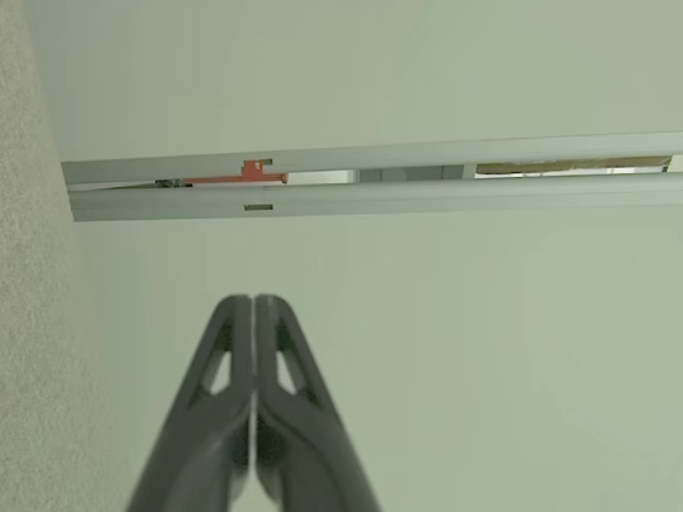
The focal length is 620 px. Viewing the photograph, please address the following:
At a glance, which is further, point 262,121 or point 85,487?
point 262,121

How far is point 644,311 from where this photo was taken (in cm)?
89.1

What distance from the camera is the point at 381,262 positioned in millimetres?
810

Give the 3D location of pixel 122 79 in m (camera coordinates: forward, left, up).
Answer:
(0.676, 0.245, 0.201)

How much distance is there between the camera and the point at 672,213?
826mm

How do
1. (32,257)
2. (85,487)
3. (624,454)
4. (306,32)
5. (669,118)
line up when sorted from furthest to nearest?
(624,454)
(669,118)
(306,32)
(85,487)
(32,257)

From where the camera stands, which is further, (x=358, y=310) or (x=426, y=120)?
(x=358, y=310)

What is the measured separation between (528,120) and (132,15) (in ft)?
1.49

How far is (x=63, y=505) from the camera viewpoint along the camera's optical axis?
1.152 ft

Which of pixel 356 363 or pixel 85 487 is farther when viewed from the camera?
pixel 356 363

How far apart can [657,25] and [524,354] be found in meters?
0.43

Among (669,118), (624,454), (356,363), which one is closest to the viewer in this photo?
(669,118)

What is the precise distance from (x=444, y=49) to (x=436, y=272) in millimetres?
271

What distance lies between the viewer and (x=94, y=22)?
2.113 feet

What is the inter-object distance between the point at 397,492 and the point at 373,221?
0.48 metres

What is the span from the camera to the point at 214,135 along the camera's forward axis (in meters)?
0.72

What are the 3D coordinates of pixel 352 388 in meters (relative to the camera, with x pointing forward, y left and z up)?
(0.898, -0.014, -0.190)

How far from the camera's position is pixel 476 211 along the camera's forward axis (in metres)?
0.79

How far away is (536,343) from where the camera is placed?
2.938 feet

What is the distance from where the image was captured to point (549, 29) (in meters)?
0.70

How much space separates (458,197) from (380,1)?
245 mm

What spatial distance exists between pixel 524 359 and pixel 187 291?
1.553 ft

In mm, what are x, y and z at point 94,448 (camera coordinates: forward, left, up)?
(421, 177, -139)
